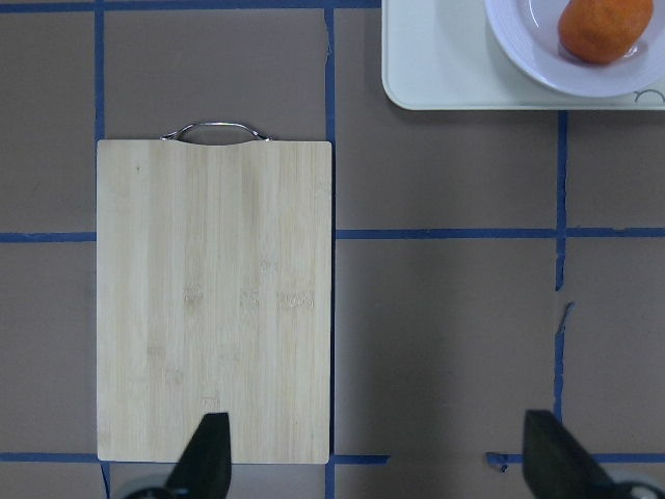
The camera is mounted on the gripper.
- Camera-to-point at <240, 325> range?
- 0.494 metres
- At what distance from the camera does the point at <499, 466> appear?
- 0.506 metres
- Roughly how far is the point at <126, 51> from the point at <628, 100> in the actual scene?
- 0.519 metres
